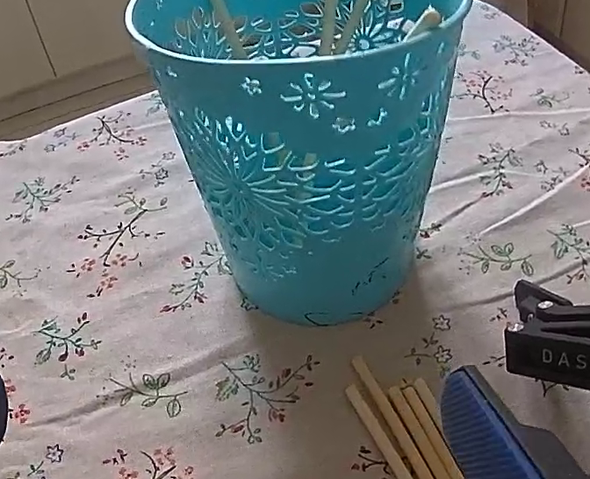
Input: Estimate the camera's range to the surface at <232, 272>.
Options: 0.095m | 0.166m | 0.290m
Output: 0.290m
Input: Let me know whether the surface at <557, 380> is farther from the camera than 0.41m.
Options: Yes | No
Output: No
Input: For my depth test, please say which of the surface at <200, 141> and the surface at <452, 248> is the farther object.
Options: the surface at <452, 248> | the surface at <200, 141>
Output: the surface at <452, 248>
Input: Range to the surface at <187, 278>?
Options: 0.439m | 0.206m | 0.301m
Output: 0.301m
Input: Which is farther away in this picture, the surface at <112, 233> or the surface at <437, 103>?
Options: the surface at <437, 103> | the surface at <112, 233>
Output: the surface at <112, 233>
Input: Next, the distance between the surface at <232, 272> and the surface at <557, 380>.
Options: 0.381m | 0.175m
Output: 0.175m
